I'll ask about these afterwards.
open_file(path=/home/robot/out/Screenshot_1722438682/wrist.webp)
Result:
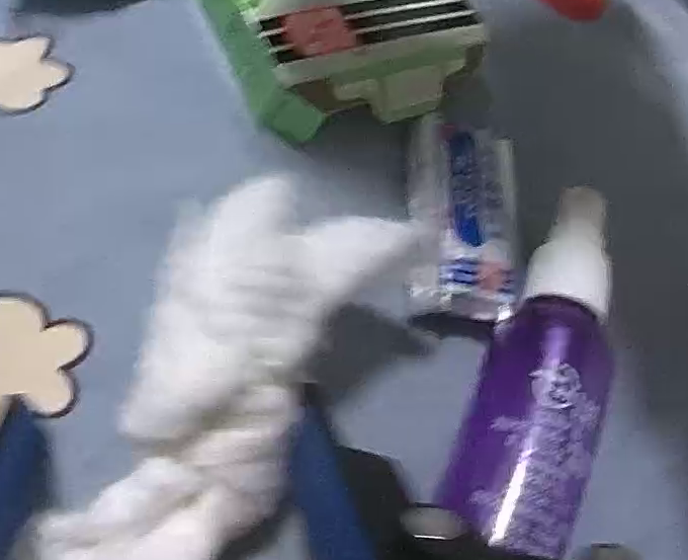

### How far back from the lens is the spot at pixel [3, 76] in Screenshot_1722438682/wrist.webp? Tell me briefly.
Roughly 0.140 metres.

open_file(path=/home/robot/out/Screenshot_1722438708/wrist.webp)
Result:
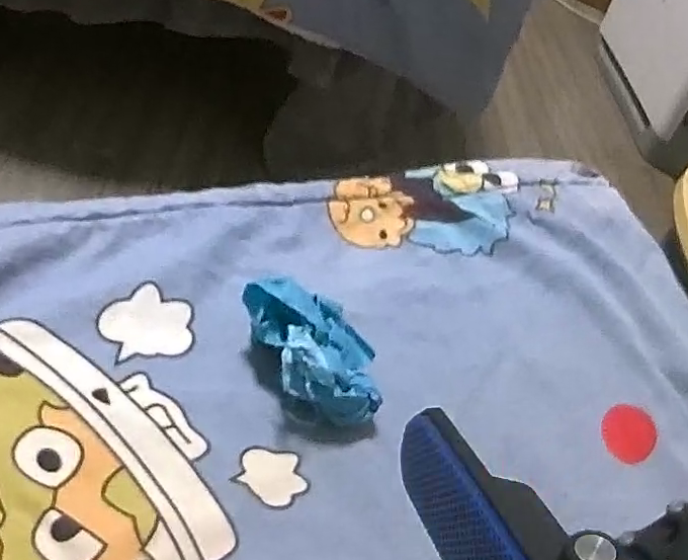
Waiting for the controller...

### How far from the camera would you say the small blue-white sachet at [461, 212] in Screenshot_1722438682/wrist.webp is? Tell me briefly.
Close to 0.157 metres.

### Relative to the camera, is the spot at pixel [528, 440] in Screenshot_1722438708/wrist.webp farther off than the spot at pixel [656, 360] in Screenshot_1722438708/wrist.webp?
no

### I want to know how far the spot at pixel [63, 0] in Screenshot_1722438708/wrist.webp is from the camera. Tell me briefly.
Depth: 0.558 metres.

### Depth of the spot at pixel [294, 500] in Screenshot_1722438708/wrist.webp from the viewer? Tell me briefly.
0.255 metres from the camera.

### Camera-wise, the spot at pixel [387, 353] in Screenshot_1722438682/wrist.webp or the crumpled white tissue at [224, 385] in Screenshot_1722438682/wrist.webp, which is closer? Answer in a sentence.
That's the crumpled white tissue at [224, 385] in Screenshot_1722438682/wrist.webp.

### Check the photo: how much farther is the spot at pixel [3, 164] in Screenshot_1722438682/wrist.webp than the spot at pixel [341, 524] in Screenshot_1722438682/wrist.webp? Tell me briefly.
0.043 metres, approximately.

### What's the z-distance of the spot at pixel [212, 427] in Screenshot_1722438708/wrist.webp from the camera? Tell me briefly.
Roughly 0.262 metres.

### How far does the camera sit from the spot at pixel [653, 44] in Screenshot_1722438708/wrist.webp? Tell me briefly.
Looks like 0.993 metres.

